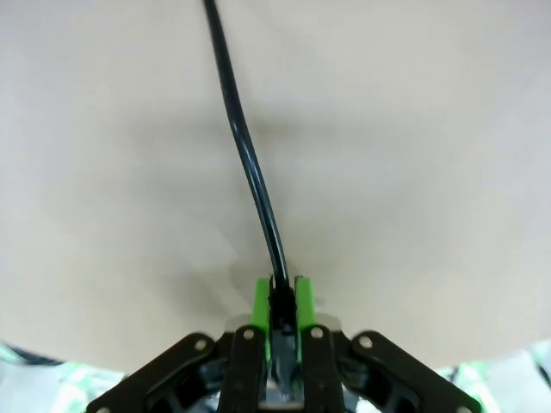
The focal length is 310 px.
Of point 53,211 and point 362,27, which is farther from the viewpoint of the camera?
point 53,211

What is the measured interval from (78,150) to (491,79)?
27.0 cm

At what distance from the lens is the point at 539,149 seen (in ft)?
0.555

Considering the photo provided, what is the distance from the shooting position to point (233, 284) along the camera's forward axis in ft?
0.618

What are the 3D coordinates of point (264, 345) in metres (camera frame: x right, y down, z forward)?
(-0.004, 0.043, 0.095)

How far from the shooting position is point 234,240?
181 millimetres

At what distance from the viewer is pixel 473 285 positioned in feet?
0.636

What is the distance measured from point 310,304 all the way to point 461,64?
0.169 meters

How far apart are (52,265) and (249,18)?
0.212 m

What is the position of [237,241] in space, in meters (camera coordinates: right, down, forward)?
(-0.023, 0.017, 0.182)

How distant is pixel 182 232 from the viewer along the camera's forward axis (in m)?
0.180

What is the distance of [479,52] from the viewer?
0.153 meters

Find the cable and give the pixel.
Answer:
[250,163]

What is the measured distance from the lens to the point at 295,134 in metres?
0.167

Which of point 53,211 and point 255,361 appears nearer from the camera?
point 255,361

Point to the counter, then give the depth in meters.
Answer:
(413,172), 0.173 meters

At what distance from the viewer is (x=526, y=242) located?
0.614ft

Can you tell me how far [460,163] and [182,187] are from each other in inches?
6.70
